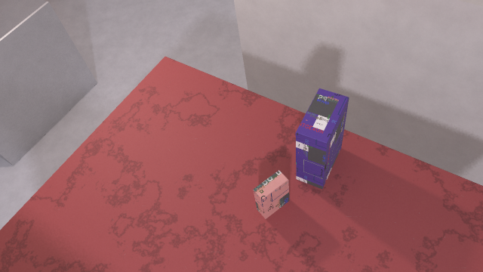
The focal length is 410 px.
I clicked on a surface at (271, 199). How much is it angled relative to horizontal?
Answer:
around 90 deg
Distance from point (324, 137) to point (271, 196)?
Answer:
around 132 mm
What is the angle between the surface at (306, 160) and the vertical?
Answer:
around 0 deg
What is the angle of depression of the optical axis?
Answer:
around 55 deg
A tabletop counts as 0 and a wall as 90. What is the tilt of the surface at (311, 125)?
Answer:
around 0 deg
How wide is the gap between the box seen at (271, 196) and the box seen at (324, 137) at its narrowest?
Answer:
around 37 mm
